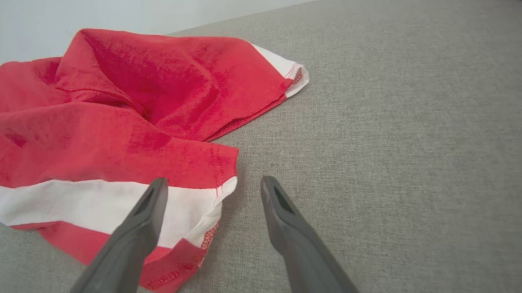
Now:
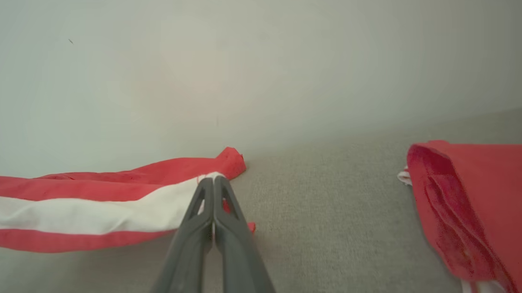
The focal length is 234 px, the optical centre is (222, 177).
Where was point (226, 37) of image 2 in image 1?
out of view
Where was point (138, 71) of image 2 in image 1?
out of view
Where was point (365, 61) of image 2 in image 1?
out of view
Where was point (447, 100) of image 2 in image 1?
out of view
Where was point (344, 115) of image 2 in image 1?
out of view
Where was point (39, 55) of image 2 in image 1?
out of view
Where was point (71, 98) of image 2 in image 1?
out of view
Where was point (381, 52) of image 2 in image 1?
out of view
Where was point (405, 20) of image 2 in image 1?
out of view
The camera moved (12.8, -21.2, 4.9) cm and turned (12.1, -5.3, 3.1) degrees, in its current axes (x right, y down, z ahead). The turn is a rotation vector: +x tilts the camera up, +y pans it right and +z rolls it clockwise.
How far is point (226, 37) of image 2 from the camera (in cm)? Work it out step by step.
Same point in image 1: out of view, so can't triangulate
Depth by eye ≈ 36.0 cm
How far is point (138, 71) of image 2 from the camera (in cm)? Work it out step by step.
Same point in image 1: out of view, so can't triangulate
Depth by eye ≈ 43.6 cm
